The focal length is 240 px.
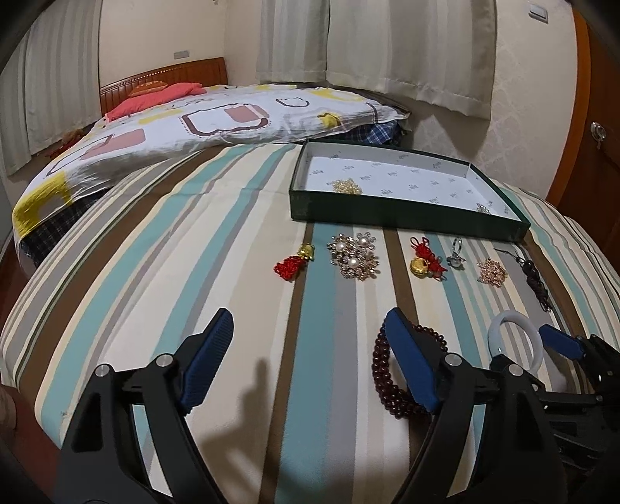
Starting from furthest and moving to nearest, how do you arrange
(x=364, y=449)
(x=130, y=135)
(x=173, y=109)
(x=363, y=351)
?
1. (x=173, y=109)
2. (x=130, y=135)
3. (x=363, y=351)
4. (x=364, y=449)

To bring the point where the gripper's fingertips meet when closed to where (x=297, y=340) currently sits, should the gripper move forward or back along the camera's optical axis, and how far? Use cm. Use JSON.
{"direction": "forward", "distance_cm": 2.4}

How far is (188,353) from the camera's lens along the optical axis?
0.073 meters

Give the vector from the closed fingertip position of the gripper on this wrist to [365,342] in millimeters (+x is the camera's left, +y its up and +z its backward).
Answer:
(-39, -30, -23)

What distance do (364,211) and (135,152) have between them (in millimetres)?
527

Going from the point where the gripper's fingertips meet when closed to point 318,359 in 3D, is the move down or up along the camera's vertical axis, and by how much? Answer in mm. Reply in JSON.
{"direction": "down", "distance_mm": 37}

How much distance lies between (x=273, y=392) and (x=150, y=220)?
0.256 m

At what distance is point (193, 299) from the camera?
0.571ft

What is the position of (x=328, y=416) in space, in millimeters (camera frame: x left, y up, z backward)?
(-11, -98, -115)

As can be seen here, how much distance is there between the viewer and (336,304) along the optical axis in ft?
0.587

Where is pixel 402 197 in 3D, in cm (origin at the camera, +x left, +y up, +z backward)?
(-12.9, 7.4, -31.1)

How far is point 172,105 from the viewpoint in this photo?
967 mm

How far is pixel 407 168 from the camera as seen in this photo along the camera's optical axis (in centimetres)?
39.6

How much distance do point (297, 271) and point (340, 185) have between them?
14.5 cm

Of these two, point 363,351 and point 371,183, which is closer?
point 363,351

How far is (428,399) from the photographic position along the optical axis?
6.1 centimetres

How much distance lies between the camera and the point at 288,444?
0.101 m

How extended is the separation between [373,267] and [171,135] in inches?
23.26

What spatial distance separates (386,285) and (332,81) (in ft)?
4.304

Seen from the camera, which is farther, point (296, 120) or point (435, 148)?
point (435, 148)

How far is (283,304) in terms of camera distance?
0.177 m

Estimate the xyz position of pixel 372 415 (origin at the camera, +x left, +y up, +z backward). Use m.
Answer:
(-0.038, -0.099, -0.115)

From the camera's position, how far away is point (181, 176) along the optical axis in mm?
356

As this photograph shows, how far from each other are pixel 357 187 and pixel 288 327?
20.3 centimetres

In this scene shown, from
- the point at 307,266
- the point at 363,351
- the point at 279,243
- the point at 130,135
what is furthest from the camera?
the point at 130,135

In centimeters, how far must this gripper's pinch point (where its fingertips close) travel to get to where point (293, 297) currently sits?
5.4

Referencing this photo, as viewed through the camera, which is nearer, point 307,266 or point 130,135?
point 307,266
